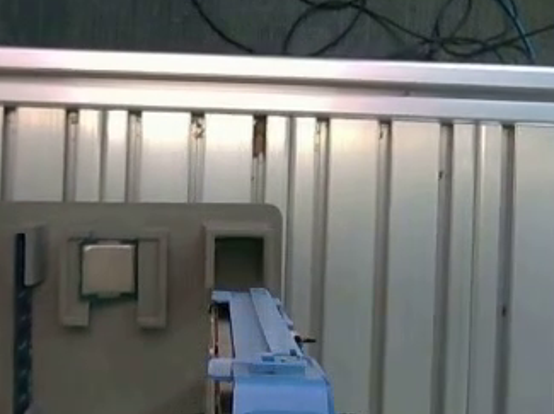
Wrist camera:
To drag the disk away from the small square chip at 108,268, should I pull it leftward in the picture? no
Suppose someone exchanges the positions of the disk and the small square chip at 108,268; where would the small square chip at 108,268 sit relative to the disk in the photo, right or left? right
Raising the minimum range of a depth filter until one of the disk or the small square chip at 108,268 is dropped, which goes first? the disk
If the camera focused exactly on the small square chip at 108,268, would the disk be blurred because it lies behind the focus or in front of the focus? in front of the focus
